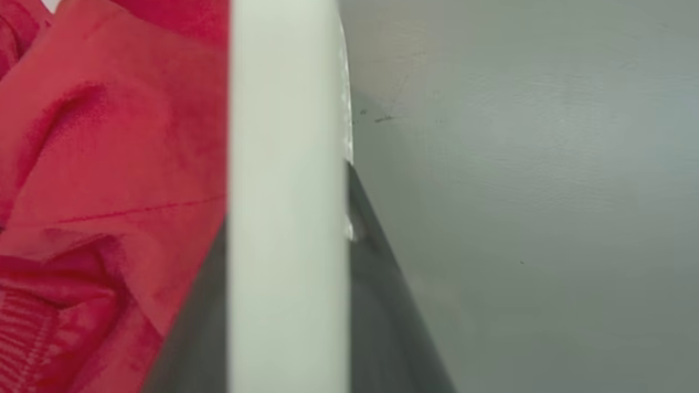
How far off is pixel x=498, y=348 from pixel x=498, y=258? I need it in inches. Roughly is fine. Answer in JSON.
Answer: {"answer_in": 2}
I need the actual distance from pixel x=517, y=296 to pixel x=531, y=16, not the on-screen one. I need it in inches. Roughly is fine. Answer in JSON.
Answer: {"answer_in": 6}
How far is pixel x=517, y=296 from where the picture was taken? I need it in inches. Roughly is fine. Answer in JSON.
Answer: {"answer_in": 12}
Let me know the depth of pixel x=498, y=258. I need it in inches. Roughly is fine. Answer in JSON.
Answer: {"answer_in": 12}
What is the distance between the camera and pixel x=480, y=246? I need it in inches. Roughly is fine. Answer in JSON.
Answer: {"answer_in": 11}
